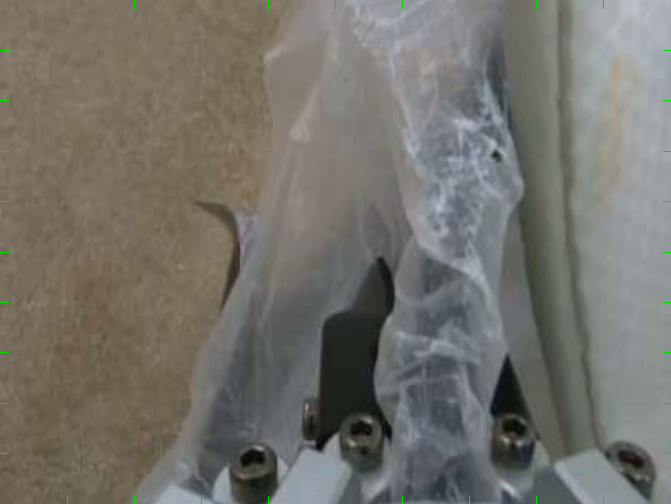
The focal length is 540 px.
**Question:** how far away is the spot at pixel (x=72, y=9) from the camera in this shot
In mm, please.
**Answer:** Looking through the camera, the spot at pixel (x=72, y=9) is about 433 mm away.

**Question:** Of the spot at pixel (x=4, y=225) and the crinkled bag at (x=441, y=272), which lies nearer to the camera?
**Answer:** Of the spot at pixel (x=4, y=225) and the crinkled bag at (x=441, y=272), nearest the camera position is the crinkled bag at (x=441, y=272).

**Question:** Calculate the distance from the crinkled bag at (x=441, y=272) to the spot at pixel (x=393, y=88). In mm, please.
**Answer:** Measured in 3D, the distance from the crinkled bag at (x=441, y=272) to the spot at pixel (x=393, y=88) is 39 mm.

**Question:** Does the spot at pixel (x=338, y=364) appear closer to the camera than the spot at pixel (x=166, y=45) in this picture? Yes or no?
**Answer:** Yes.

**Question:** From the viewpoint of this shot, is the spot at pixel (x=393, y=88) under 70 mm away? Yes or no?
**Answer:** No.

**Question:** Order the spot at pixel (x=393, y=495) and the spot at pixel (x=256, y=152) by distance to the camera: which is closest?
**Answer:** Out of the spot at pixel (x=393, y=495) and the spot at pixel (x=256, y=152), closest to the camera is the spot at pixel (x=393, y=495).

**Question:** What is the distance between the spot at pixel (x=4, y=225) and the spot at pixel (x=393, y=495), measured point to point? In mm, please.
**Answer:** Between the spot at pixel (x=4, y=225) and the spot at pixel (x=393, y=495), the distance is 356 mm.

